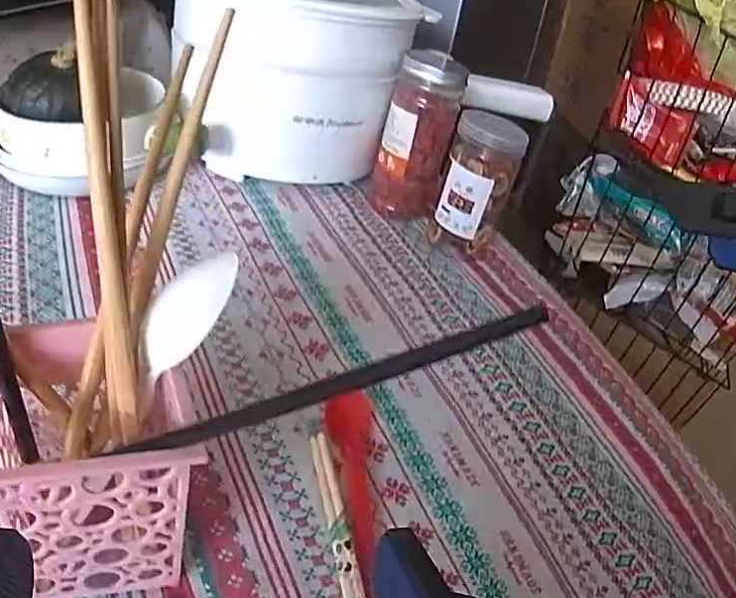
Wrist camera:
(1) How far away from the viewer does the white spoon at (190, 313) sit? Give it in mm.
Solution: 210 millimeters.
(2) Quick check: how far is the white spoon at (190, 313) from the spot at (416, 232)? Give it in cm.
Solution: 37.0 centimeters.
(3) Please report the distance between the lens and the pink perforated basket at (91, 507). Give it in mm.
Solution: 186 millimeters.
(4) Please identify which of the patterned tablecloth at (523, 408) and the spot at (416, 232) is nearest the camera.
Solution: The patterned tablecloth at (523, 408).
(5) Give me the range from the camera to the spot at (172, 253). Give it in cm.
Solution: 43.7 centimeters.
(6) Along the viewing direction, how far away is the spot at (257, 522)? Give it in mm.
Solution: 280 millimeters.
